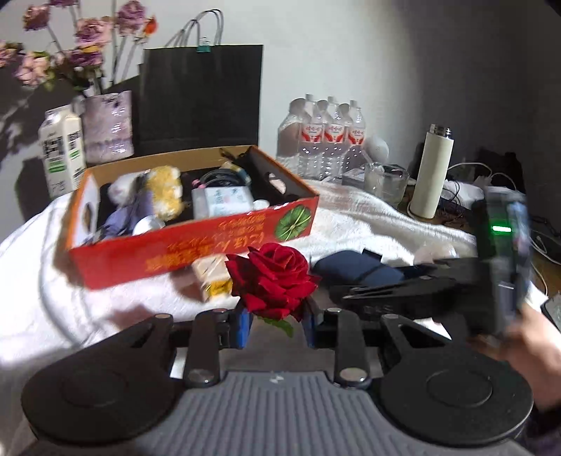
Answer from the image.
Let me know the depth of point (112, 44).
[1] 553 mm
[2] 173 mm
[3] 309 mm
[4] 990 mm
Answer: 3
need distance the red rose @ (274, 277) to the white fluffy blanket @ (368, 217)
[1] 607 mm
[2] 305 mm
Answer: 2
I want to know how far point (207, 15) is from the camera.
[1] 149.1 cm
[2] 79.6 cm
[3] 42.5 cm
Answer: 3
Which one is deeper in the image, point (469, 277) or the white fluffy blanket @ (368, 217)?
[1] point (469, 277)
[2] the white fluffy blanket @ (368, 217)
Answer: 2
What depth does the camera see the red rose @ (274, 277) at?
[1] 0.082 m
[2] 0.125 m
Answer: 2
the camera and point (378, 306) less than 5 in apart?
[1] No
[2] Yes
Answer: 1
